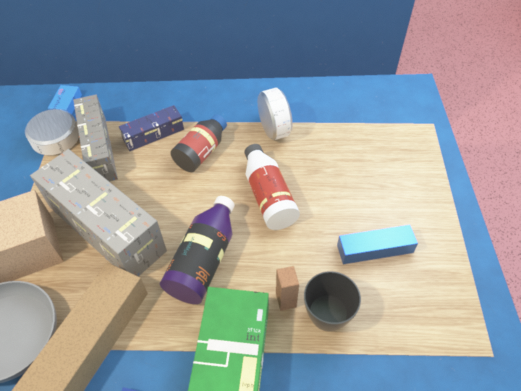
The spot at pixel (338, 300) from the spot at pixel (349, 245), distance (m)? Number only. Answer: 0.080
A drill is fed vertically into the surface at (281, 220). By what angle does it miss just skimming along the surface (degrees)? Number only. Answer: 0
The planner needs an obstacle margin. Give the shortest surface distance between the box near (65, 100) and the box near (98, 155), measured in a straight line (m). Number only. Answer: 0.034
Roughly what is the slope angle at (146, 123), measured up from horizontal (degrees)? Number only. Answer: 0
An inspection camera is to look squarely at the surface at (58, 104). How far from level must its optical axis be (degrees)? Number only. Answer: 89
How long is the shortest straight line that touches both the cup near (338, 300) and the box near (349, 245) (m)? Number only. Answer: 0.047
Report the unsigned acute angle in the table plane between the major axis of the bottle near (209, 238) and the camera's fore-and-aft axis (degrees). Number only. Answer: 21
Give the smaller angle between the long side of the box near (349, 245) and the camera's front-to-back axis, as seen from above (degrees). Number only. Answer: 81
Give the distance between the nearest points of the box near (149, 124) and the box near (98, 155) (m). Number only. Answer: 0.022
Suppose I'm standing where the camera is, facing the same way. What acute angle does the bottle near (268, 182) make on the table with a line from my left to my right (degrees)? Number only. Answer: 71
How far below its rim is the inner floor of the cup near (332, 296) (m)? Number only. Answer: 0.051
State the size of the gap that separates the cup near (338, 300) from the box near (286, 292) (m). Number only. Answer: 0.007
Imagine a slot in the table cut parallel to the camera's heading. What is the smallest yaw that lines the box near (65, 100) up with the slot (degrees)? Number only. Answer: 9
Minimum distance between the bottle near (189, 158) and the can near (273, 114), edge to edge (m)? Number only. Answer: 0.063
